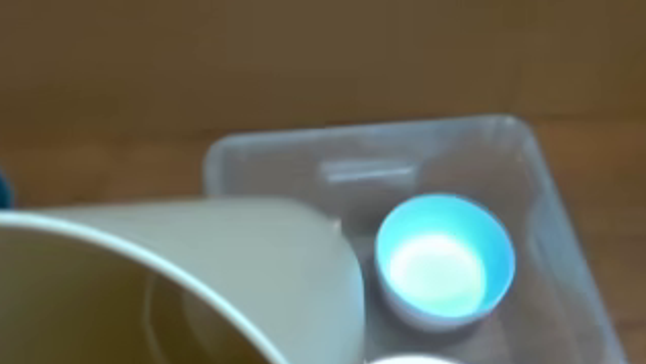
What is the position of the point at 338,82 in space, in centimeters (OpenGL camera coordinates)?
(1.6, 9.8, -67.7)

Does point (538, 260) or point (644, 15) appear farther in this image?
point (644, 15)

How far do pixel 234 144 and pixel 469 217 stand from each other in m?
0.223

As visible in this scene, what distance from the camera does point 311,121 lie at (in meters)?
0.722

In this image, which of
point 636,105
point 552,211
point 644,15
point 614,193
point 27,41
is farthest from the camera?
point 636,105

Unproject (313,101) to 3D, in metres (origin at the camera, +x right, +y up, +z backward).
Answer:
(-0.008, 0.082, -0.695)

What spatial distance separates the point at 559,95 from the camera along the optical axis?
730 mm

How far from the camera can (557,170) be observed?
2.346 feet

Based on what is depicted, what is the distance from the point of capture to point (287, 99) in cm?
68.8

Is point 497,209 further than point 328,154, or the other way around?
point 497,209

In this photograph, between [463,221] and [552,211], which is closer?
[552,211]

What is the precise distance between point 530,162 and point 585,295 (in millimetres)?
128

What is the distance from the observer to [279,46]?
630 millimetres

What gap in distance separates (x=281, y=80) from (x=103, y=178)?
0.201 meters

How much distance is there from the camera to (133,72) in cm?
63.6

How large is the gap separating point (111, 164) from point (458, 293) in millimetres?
367

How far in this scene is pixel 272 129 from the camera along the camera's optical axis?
28.53 inches

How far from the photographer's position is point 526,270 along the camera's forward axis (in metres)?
0.585

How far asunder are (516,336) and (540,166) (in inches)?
6.41

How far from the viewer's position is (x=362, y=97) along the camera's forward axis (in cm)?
69.8

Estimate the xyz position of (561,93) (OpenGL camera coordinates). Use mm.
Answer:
(263, 98, -728)

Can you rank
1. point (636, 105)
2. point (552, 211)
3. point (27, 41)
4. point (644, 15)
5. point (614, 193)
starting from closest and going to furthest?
point (552, 211) → point (27, 41) → point (644, 15) → point (614, 193) → point (636, 105)

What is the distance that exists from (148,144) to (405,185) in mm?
278
